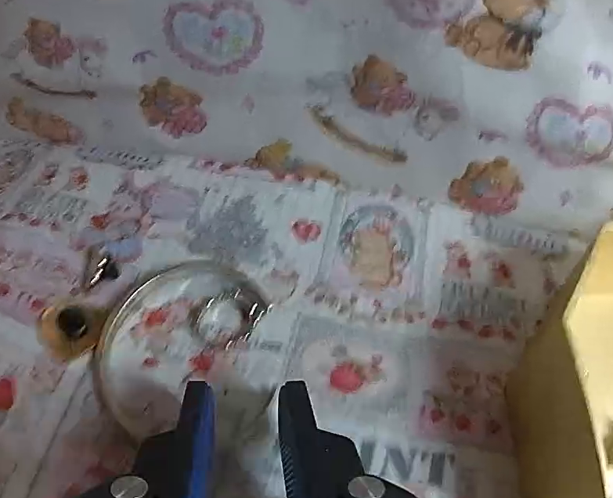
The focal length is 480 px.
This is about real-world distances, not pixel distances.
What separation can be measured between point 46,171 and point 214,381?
5.08 inches

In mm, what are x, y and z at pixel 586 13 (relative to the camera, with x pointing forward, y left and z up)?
(117, -89, 72)

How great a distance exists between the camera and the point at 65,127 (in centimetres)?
20.2

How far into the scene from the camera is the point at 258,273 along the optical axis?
168mm

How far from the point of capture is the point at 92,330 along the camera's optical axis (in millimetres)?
148

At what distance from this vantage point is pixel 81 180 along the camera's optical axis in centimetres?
19.0

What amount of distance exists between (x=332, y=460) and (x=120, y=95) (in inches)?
6.44

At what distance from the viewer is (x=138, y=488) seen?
0.072 m

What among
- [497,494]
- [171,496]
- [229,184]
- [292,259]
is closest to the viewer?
[171,496]

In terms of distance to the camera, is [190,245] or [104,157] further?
[104,157]

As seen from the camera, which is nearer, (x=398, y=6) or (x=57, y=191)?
(x=398, y=6)

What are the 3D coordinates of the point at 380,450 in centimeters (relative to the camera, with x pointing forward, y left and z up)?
(13.0, -2.3, -5.8)

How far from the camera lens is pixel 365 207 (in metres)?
0.189

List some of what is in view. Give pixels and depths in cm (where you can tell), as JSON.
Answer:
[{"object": "silver bangle", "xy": [118, 307]}, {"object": "small silver ring", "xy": [224, 315]}, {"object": "tiny stud", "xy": [102, 272], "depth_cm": 16.3}]

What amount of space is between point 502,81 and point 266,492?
14.7 centimetres

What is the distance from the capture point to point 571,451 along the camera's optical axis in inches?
3.97

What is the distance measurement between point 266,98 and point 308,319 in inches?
3.27

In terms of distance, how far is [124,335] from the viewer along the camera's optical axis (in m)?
0.149
